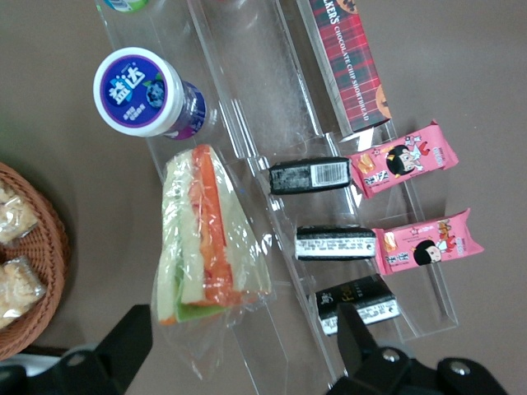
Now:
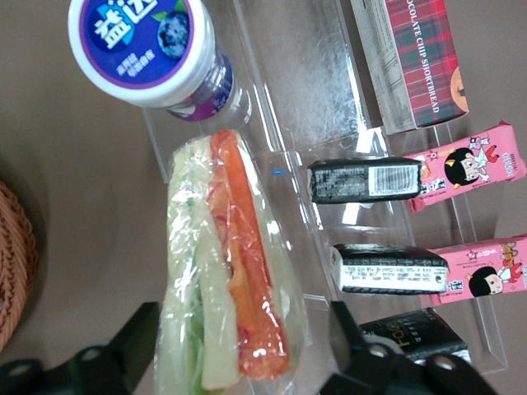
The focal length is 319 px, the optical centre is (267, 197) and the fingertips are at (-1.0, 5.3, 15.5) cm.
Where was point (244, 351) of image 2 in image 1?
[207, 283]
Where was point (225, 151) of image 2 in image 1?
[201, 160]
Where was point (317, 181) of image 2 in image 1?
[273, 178]
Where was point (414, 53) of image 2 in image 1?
[346, 77]
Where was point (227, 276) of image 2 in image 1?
[199, 241]
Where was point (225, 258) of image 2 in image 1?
[197, 230]
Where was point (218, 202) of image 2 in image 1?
[194, 195]
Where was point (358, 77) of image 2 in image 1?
[309, 95]
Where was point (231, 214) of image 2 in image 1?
[203, 202]
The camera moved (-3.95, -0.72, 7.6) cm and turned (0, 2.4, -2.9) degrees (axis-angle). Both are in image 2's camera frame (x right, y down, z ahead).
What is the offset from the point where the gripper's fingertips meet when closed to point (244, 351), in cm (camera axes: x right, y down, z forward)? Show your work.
Same point in image 1: (207, 283)
Lens distortion: small
With the camera's turn undone = (207, 283) rotated by (0, -2.4, 2.9) degrees = (189, 280)
Parallax in y = 280 - 351 = -71 px
Pixels from centre = 280 - 197 = 83 px
Depth = (focal length * move down - pixels from centre * move ahead) / parallax = (319 * (-0.72) - 83 * 7.6) / (-71) = (-229.68 - 630.8) / (-71) = -860.48 / (-71) = 12.1 cm
Right of the camera = (x - centre x) * depth / focal length = (244 - 267) * 12.1 / 319 = -0.9 cm
Down from the camera = (y - centre y) * depth / focal length = (351 - 197) * 12.1 / 319 = 5.8 cm
From the fingertips = (right, down, depth) - fingertips = (-0.9, 5.8, 12.1) - (-1.0, 5.3, 15.5) = (0.1, 0.5, -3.4) cm
Would closing now pinch that exact spot? maybe
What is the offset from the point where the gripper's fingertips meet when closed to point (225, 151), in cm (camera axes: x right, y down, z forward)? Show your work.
Same point in image 1: (201, 160)
Lens distortion: small
With the camera's turn undone = (201, 160) rotated by (0, -2.4, 2.9) degrees = (189, 156)
Parallax in x = 189 - 225 = -36 px
Pixels from centre = 189 - 267 = -78 px
Depth = (focal length * move right - pixels from centre * move ahead) / parallax = (319 * (-3.95) - (-78) * 7.6) / (-36) = (-1260.05 - (-592.8)) / (-36) = -667.25 / (-36) = 18.5 cm
Right of the camera = (x - centre x) * depth / focal length = (225 - 267) * 18.5 / 319 = -2.4 cm
Down from the camera = (y - centre y) * depth / focal length = (151 - 197) * 18.5 / 319 = -2.7 cm
From the fingertips = (right, down, depth) - fingertips = (-2.4, -2.7, 18.5) - (-1.0, 5.3, 15.5) = (-1.4, -8.0, 3.0) cm
Would closing now pinch that exact spot? no
